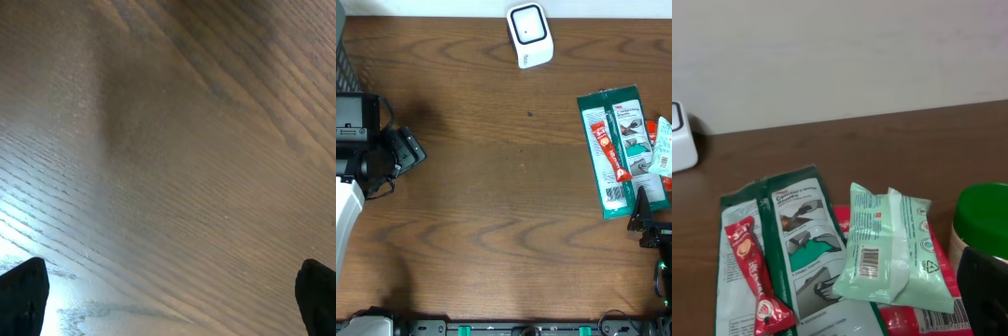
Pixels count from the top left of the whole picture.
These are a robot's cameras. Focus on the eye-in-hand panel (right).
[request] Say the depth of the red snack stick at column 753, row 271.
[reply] Around 26.6 cm
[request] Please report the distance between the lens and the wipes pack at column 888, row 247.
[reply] Around 24.8 cm
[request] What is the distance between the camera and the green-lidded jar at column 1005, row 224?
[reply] Around 23.6 cm
